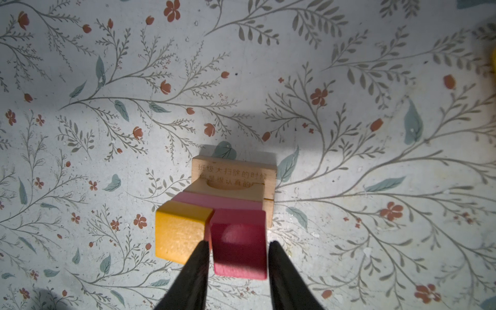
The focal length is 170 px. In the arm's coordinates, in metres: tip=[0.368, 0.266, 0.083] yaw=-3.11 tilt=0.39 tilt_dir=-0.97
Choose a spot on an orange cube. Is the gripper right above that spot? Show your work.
Orange cube: pixel (179, 230)
Where the gripper would land: (237, 250)
Gap right in the picture ≈ -0.033 m
Gap up in the picture ≈ 0.008 m
Picture right, in the arm's axes = (cos(yaw), sin(yaw)) = (cos(-3.11), sin(-3.11)) = (-1.000, -0.032)
Picture up, in the arm's axes = (-sin(yaw), cos(yaw)) = (0.032, -1.000)
Move = gap right × picture right + gap up × picture up = -0.033 × (-1.000, -0.032) + 0.008 × (0.032, -1.000) = (0.033, -0.007) m
Goal = tip + move = (0.368, 0.266) + (0.033, -0.007) = (0.401, 0.259) m
Length of the move = √(0.033² + (-0.007)²) = 0.034 m
Lined up (within 0.02 m)? 0.034 ≥ 0.02, so no
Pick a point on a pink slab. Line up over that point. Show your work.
Pink slab: pixel (217, 201)
Where the gripper would land: (237, 250)
Gap right in the picture ≈ -0.017 m
Gap up in the picture ≈ 0.018 m
Picture right, in the arm's axes = (cos(yaw), sin(yaw)) = (cos(-3.11), sin(-3.11)) = (-1.000, -0.032)
Picture up, in the arm's axes = (-sin(yaw), cos(yaw)) = (0.032, -1.000)
Move = gap right × picture right + gap up × picture up = -0.017 × (-1.000, -0.032) + 0.018 × (0.032, -1.000) = (0.018, -0.017) m
Goal = tip + move = (0.368, 0.266) + (0.018, -0.017) = (0.386, 0.249) m
Length of the move = √(0.018² + (-0.017)²) = 0.025 m
Lined up to begin with (within 0.02 m)? 0.025 ≥ 0.02, so no
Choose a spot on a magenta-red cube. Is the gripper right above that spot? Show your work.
Magenta-red cube: pixel (239, 249)
Where the gripper would land: (237, 250)
Gap right in the picture ≈ 0.002 m
Gap up in the picture ≈ 0.005 m
Picture right, in the arm's axes = (cos(yaw), sin(yaw)) = (cos(-3.11), sin(-3.11)) = (-1.000, -0.032)
Picture up, in the arm's axes = (-sin(yaw), cos(yaw)) = (0.032, -1.000)
Move = gap right × picture right + gap up × picture up = 0.002 × (-1.000, -0.032) + 0.005 × (0.032, -1.000) = (-0.002, -0.005) m
Goal = tip + move = (0.368, 0.266) + (-0.002, -0.005) = (0.366, 0.261) m
Length of the move = √((-0.002)² + (-0.005)²) = 0.005 m
Lined up (within 0.02 m)? 0.005 < 0.02, so yes
